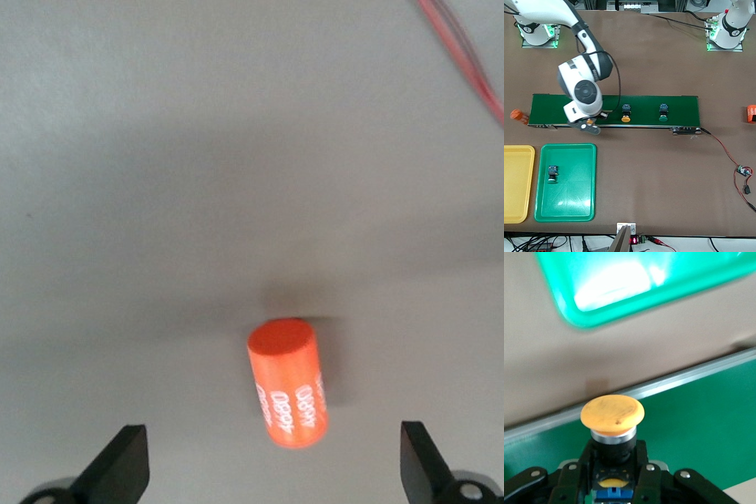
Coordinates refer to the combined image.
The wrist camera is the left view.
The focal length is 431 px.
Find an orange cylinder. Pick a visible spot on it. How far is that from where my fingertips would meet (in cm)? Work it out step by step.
Where the fingertips would meet: pixel (276, 432), depth ≈ 16.4 cm
Orange cylinder: pixel (286, 382), depth ≈ 28.0 cm
Ahead = object depth - fingertip depth = 28.0 - 16.4 = 11.6 cm
Right of the fingertips ≈ -0.1 cm
Down from the fingertips ≈ 1.1 cm
Total distance = √(ahead² + right² + down²) = √(11.6² + (-0.1)² + 1.1²) = 11.7 cm
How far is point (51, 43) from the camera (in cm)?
23.6
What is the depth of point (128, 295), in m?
0.30
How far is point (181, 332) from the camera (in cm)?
31.7
